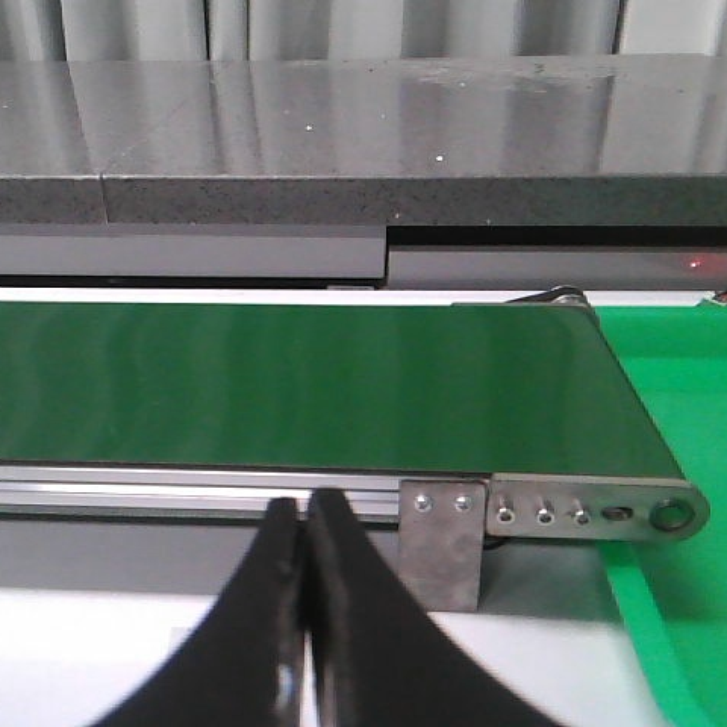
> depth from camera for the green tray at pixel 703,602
roughly 30.9 centimetres
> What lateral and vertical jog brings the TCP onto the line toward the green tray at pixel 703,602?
right by 16.4 centimetres; down by 13.6 centimetres
